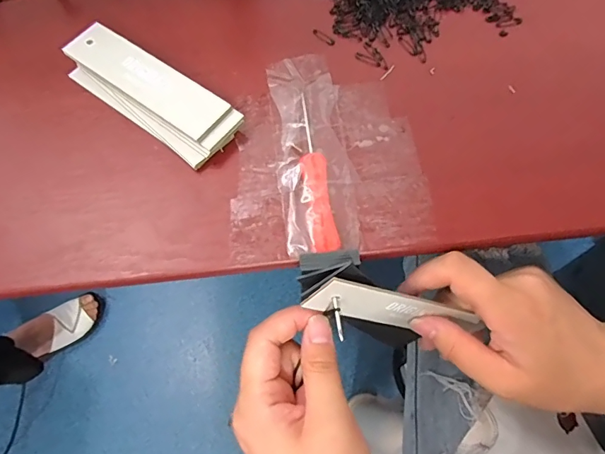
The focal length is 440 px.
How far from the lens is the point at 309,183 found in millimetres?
257

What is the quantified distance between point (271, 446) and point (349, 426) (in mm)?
39

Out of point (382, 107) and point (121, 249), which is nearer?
point (121, 249)

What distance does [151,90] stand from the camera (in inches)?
10.85

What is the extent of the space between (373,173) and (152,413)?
89.6cm

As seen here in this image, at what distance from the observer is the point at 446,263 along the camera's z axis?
238 mm

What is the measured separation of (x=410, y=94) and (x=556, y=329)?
0.535 ft

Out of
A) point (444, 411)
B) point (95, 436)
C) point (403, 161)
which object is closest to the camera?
point (403, 161)

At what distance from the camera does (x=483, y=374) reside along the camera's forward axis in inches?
9.44

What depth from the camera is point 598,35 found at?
0.987 ft

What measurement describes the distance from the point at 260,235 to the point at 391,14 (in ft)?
0.625

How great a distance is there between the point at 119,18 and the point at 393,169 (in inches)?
9.64

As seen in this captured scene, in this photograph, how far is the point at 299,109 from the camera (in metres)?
0.280

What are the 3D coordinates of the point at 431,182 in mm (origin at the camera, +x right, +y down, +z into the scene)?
(76, -26, 256)

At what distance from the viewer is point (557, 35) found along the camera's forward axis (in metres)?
0.304

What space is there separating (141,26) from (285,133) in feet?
0.516

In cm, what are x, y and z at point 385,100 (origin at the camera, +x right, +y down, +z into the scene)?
(5.4, -8.2, 28.3)

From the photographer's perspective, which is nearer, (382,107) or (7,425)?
(382,107)

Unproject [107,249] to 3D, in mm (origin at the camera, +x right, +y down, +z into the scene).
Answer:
(-111, 13, 248)

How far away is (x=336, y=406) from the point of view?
0.216 m

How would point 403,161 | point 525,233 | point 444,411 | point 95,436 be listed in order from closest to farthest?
point 525,233
point 403,161
point 444,411
point 95,436

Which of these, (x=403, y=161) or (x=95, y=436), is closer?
(x=403, y=161)

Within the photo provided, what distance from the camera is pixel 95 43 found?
0.295 m
